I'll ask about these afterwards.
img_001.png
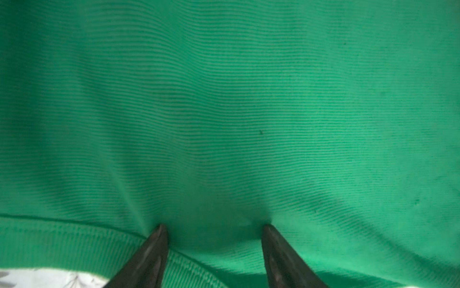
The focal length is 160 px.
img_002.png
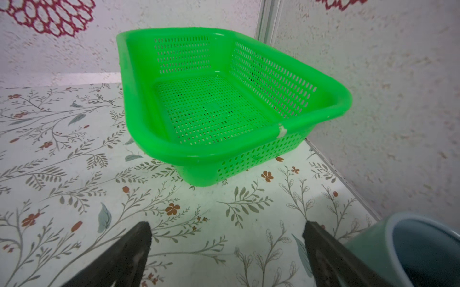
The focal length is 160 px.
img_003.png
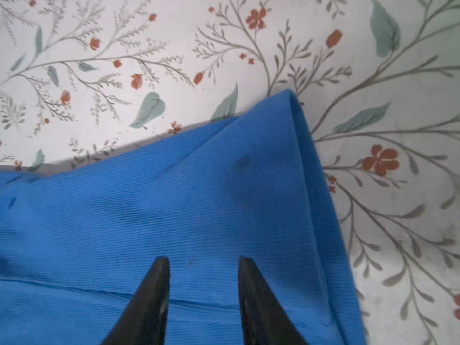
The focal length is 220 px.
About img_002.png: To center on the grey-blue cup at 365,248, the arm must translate right.
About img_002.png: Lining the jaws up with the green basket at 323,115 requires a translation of 4 inches to the right and 1 inch up.
